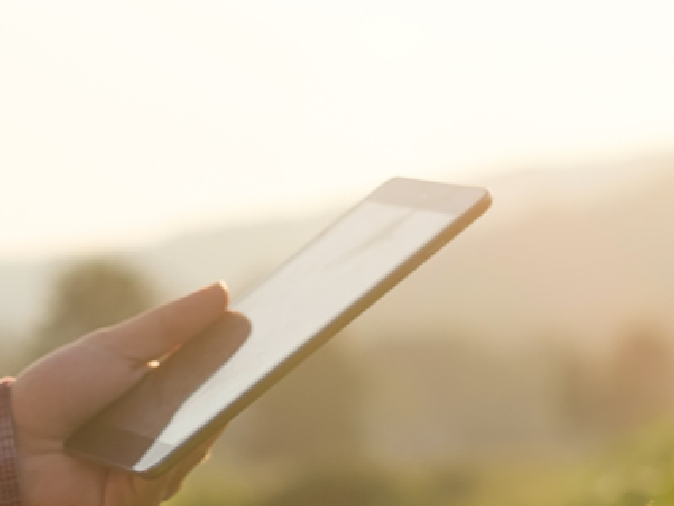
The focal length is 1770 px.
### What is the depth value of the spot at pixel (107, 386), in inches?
28.8 in.

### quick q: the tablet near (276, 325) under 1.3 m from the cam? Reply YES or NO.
YES.

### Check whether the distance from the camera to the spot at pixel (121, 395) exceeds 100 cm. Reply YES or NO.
NO.

